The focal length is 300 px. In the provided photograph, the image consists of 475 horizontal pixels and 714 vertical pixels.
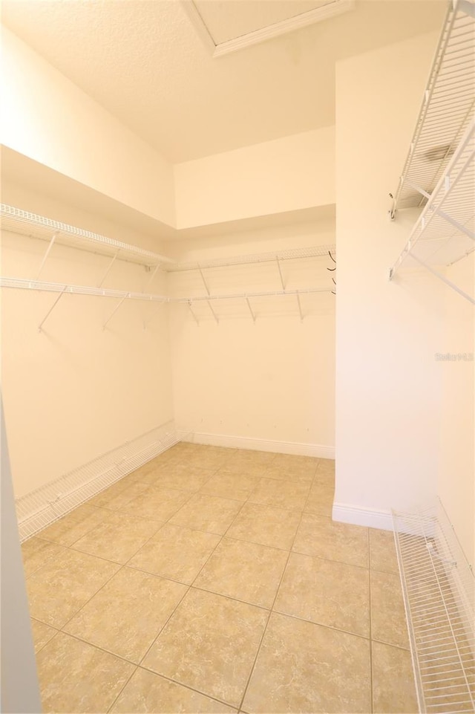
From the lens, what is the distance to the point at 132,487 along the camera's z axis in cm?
249

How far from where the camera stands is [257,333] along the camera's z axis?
9.94 ft

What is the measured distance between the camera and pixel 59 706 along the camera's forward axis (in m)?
1.05

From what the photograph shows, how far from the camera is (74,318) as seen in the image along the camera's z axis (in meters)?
2.30

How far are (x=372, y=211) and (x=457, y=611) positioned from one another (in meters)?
2.01

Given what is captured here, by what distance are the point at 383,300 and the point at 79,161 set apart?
2060 millimetres

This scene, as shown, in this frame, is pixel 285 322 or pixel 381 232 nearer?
pixel 381 232

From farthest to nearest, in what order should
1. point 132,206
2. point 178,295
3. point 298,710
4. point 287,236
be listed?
1. point 178,295
2. point 287,236
3. point 132,206
4. point 298,710

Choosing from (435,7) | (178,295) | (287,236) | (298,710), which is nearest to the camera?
(298,710)

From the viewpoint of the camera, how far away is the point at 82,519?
2084 mm

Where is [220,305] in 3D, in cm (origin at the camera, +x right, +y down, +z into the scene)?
(-17, -53, 313)

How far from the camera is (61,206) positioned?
2205 mm

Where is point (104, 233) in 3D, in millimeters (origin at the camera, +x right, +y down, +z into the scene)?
(-1129, -1044, 2547)

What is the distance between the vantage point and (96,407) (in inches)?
98.7

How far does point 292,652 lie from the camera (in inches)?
47.0

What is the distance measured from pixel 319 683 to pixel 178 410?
104 inches

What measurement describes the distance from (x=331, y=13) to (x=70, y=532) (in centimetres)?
324

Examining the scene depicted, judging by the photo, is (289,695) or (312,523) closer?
(289,695)

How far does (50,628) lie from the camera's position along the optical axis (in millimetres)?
1327

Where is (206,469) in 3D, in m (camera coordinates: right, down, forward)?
(-0.28, 1.03, 2.76)

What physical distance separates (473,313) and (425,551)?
1.32m

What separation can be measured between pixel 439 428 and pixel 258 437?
1.75 meters

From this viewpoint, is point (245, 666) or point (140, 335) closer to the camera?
point (245, 666)
